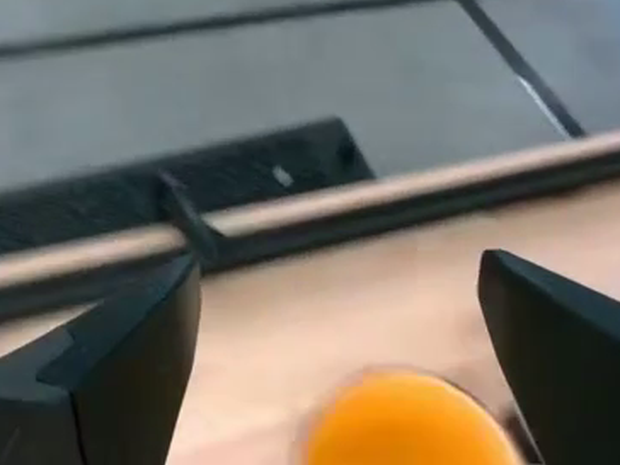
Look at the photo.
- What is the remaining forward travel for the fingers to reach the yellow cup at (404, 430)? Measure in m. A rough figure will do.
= 0.08
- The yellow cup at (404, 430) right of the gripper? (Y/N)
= Y
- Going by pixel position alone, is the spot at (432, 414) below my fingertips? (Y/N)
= Y
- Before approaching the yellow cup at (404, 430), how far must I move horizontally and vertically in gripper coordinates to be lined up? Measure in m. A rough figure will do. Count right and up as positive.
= 0.04, -0.11
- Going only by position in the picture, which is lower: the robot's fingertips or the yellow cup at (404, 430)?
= the yellow cup at (404, 430)
